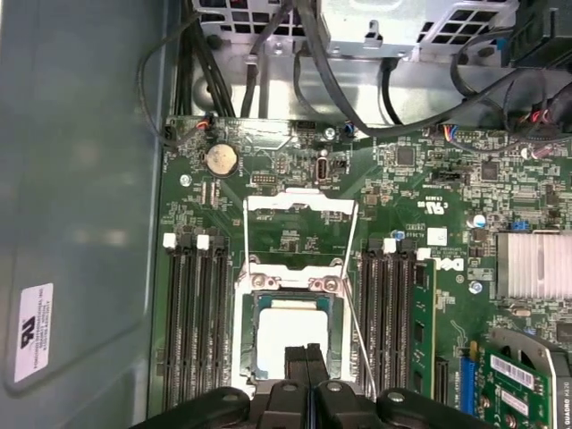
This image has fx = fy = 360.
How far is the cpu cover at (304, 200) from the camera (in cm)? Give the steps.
True size ≈ 6.8 cm
Opposite edges: (249, 198), (353, 203)
Size in pixels = √((353 - 249)² + (203 - 198)²) = 104 px
Depth = focal length × true size / size in pixels = 360 × 6.8 / 104 = 23.5 cm
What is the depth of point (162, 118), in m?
0.234
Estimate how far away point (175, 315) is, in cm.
22.6
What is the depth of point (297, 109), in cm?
25.4
